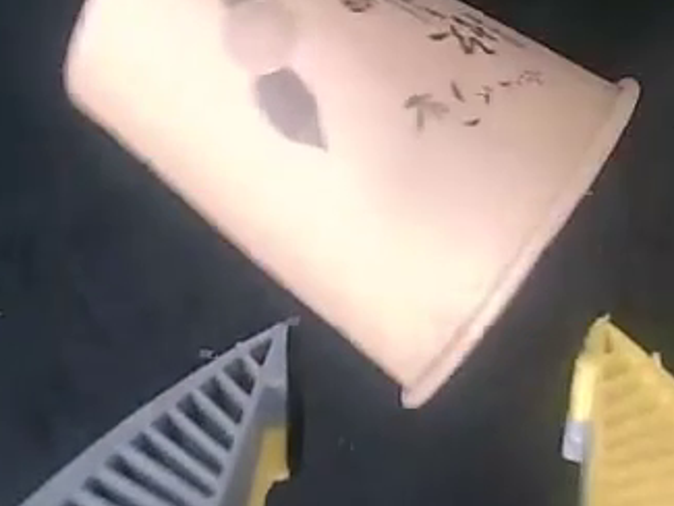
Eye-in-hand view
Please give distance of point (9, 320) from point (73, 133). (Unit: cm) 5.1 cm.
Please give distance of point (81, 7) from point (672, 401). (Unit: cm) 15.7 cm.
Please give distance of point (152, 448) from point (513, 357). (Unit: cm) 13.0 cm.
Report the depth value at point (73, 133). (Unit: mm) 220 mm.
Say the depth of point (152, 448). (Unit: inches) 4.1 in.
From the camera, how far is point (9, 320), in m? 0.237 m.
